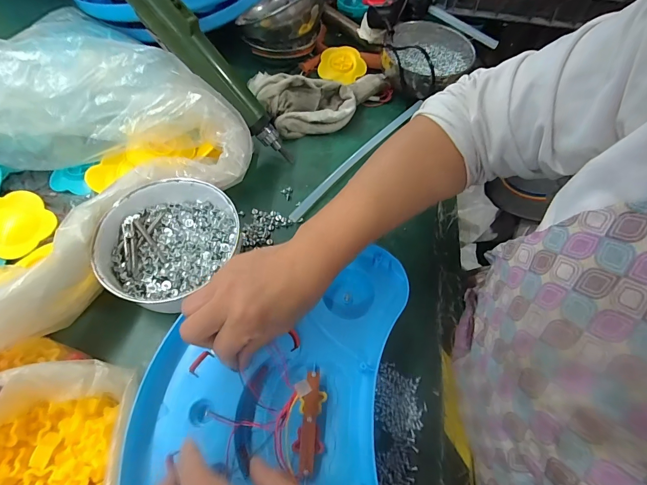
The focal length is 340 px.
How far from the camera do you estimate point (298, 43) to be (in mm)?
534

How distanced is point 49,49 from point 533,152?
52.4 cm

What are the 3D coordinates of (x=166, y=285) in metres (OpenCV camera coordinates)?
(-0.166, 0.046, 0.364)

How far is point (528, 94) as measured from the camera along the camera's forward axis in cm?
25.1

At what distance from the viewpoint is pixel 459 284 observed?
39.5 centimetres

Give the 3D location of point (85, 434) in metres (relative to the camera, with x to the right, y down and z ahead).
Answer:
(-0.191, 0.154, 0.278)

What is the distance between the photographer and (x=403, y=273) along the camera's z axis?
34.8cm

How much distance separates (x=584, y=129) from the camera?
0.730ft

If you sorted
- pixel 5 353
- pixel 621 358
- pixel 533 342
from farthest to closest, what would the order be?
pixel 5 353 → pixel 533 342 → pixel 621 358

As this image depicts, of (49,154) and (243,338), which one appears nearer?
(243,338)

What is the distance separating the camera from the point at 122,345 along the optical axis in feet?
1.160

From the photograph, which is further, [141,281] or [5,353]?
[141,281]

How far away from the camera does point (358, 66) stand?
21.70 inches

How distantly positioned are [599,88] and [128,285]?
0.430 m

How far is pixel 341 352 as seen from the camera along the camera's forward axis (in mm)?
320

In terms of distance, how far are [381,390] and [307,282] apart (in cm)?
14.6

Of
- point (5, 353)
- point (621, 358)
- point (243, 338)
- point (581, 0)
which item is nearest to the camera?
point (621, 358)

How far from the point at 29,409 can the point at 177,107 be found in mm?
308

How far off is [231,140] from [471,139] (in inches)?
10.29

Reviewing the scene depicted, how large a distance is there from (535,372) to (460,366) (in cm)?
12.6

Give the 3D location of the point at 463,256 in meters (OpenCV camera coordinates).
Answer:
(0.330, 0.035, 0.791)

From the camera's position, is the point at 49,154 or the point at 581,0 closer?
the point at 49,154

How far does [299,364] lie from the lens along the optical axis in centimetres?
31.6
